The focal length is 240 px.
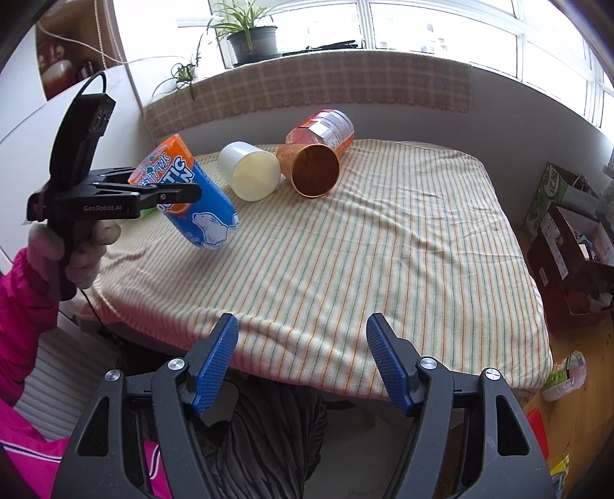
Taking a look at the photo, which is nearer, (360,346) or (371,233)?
(360,346)

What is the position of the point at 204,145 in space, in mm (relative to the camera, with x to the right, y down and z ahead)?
(-296, -333, 616)

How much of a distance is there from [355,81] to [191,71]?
413 millimetres

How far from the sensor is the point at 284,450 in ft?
0.72

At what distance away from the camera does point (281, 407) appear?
0.834 ft

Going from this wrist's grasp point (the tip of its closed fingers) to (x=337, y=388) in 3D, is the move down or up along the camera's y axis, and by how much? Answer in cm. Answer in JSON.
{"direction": "down", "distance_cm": 6.2}

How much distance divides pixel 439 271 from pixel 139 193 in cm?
26.9

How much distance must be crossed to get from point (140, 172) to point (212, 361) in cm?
18.5

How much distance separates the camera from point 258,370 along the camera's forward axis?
0.18m

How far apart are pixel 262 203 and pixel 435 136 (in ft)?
1.43

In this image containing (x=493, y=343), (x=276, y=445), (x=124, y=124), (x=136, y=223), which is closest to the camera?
(x=493, y=343)

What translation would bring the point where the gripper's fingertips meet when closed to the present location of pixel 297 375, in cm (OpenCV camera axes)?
(-0.5, 5.6, 3.8)

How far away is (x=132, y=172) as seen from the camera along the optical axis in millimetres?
192

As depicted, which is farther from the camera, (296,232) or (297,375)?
(296,232)

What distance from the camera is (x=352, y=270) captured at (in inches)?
8.78

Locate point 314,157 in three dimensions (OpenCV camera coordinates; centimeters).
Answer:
(1.6, -13.6, 30.6)

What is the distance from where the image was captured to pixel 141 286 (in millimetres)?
251

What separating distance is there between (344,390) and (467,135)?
58.1 centimetres

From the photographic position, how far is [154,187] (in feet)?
0.53

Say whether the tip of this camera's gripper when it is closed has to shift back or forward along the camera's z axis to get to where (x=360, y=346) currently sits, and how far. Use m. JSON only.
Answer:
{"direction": "forward", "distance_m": 0.040}

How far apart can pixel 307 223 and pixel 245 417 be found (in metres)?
0.26

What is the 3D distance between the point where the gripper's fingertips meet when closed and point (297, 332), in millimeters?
62

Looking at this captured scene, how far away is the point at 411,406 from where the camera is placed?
0.06m

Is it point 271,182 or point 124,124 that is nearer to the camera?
point 271,182

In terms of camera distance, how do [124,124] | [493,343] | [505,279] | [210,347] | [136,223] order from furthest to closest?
[124,124], [136,223], [505,279], [493,343], [210,347]

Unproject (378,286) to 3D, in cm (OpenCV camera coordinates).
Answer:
(6.8, 2.8, 20.4)

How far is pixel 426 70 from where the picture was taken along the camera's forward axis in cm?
33.1
